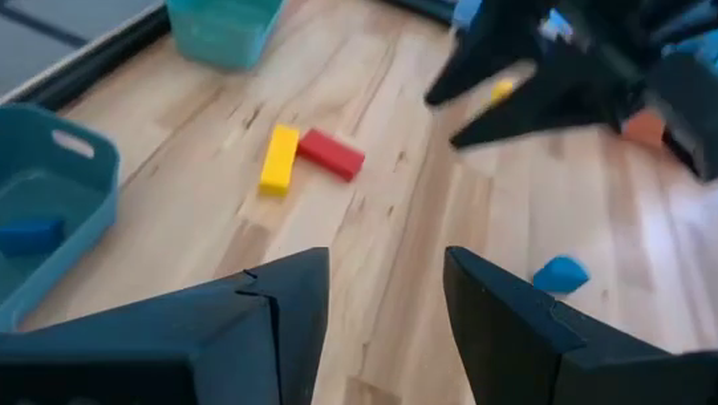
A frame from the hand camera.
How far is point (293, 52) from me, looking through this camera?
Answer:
52.2 cm.
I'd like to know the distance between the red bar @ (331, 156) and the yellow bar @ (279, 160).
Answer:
It comes to 5.0 cm.
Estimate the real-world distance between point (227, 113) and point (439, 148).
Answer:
That's roughly 23.0 cm.
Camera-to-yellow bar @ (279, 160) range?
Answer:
Roughly 38.5 cm from the viewpoint.
